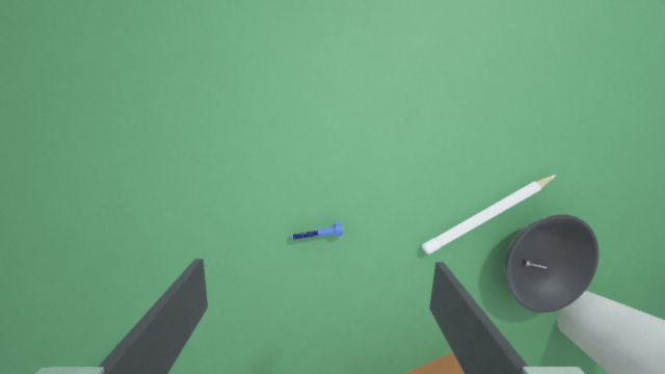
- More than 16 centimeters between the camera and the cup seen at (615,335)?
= Yes.
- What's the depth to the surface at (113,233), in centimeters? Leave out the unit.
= 21.3
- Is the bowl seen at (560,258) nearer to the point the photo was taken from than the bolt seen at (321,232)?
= No.
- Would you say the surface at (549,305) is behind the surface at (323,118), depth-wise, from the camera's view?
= Yes.
